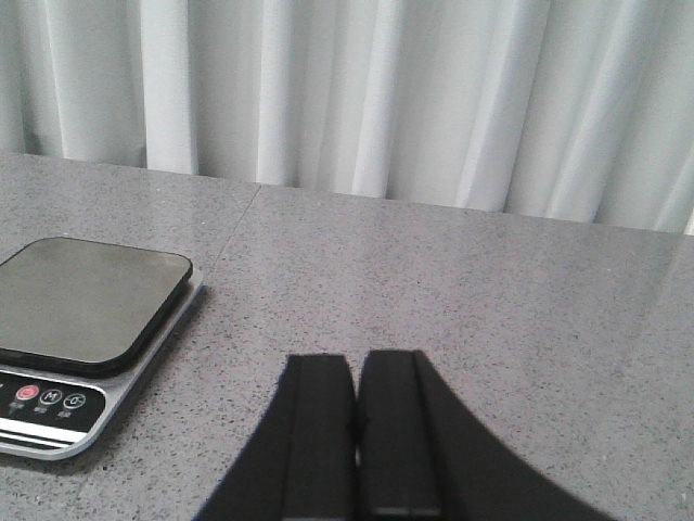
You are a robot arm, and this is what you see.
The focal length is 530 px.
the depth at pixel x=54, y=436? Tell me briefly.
The camera is 30 centimeters from pixel x=54, y=436.
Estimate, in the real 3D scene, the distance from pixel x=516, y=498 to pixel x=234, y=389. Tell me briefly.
Best guess: 33 centimeters.
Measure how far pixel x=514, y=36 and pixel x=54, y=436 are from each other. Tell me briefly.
Around 59 centimeters.
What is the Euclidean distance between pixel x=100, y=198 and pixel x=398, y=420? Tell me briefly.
The distance is about 61 centimeters.
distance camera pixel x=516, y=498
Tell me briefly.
It's about 6 centimeters away.
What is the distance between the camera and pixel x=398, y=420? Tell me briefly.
The depth is 9 centimeters.
